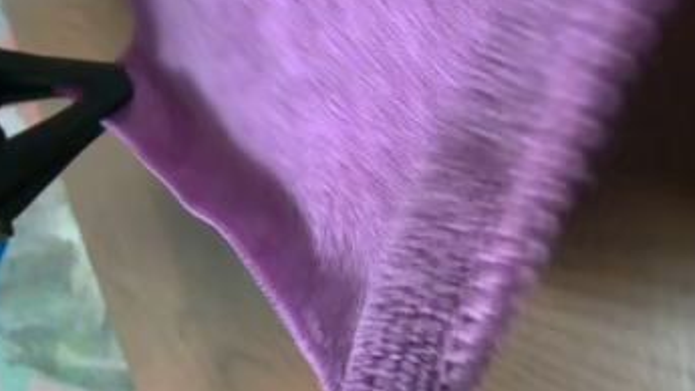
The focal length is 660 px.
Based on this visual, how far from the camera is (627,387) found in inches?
4.36

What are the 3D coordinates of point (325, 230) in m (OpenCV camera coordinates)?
(-0.006, 0.010, 0.189)

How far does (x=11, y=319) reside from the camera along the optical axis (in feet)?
3.713

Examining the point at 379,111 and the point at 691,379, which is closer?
the point at 691,379

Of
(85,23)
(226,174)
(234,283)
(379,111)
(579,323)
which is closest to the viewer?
(579,323)

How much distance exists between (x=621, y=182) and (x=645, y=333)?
0.026 m

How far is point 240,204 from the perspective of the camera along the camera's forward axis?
9.06 inches

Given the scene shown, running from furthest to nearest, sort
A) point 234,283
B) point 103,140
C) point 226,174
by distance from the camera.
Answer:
1. point 103,140
2. point 234,283
3. point 226,174

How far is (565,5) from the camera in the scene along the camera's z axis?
9.6 centimetres

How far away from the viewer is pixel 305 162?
18.9 centimetres

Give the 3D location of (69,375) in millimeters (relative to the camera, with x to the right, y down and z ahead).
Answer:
(-511, 332, 1192)

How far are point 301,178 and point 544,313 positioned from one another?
92mm

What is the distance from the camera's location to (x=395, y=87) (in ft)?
0.451

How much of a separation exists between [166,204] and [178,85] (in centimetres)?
12.8

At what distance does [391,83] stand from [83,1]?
320mm

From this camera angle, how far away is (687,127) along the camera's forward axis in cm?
8.8

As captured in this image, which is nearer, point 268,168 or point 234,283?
point 268,168

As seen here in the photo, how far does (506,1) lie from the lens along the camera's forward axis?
106 mm

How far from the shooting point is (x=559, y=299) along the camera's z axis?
0.391ft

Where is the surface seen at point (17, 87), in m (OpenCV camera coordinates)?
(-0.132, -0.043, 0.268)

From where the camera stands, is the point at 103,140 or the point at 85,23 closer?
the point at 85,23

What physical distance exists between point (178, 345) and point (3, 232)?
9.76 inches

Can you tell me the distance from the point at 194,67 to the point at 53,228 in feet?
3.325
